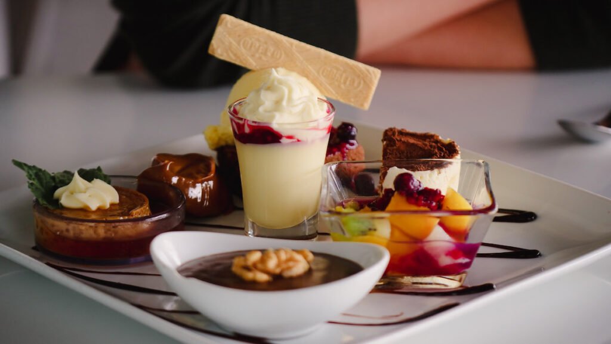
The lemon mousse dessert seen at (281, 155) has a width of 4.4 cm.
The glass fruit bowl seen at (412, 215) has a width of 7.8 cm.
The nearer to the camera, of the lemon mousse dessert seen at (281, 155) and the white oval bowl seen at (265, 304), is the white oval bowl.
The longest measurement of the round tart seen at (111, 225) is around 7.3 cm.
The distance of the round tart seen at (111, 225) from the lemon mousse dessert seen at (281, 155) is about 8.9 cm.
The length of the small cake piece seen at (192, 182) is about 5.0 cm.
